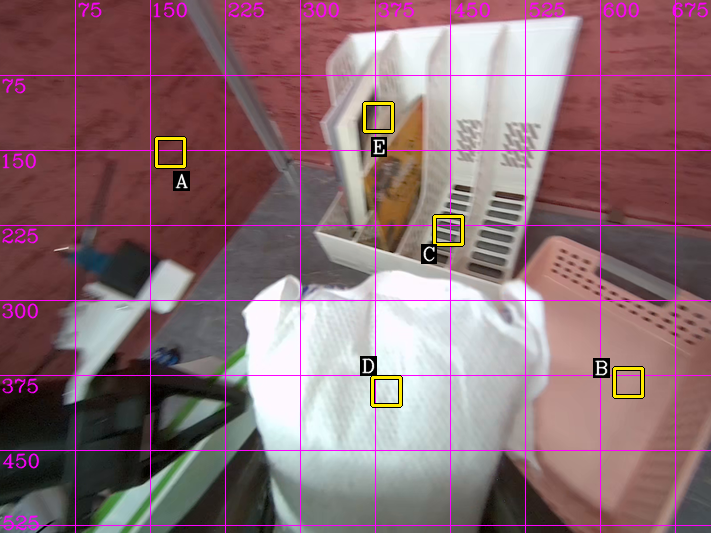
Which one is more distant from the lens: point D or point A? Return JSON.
{"result": "point A"}
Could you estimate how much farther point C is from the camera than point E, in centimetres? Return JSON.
{"result_cm": 15}
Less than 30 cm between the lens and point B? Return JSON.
{"result": false}
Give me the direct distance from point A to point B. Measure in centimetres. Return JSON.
{"result_cm": 85}
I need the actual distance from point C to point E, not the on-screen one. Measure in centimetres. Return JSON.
{"result_cm": 25}
